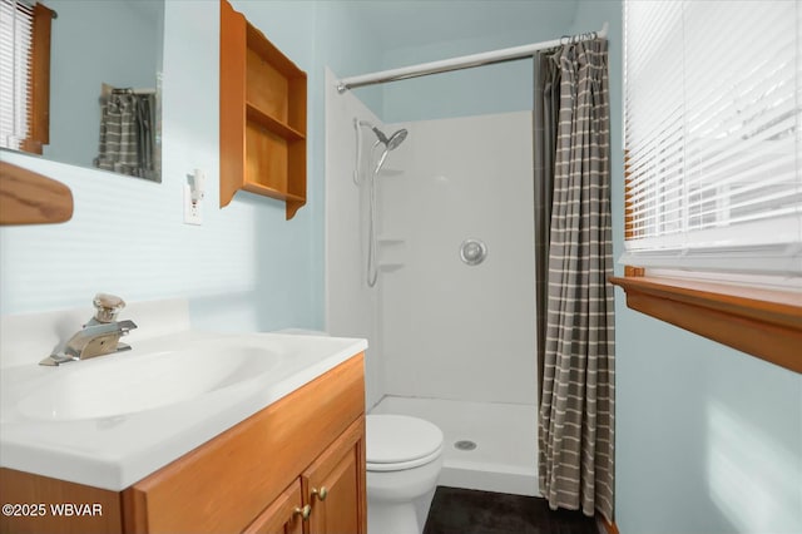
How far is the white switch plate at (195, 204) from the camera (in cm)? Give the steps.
Opposite edges: (194, 178), (193, 225)
True size ≈ 13.4 cm
Size in the image = sqrt((194 - 193)^2 + (225 - 178)^2) = 47 px
Focal length ≈ 420 px
Depth = focal length * true size / size in the image = 420 * 13.4 / 47 = 119.7 cm
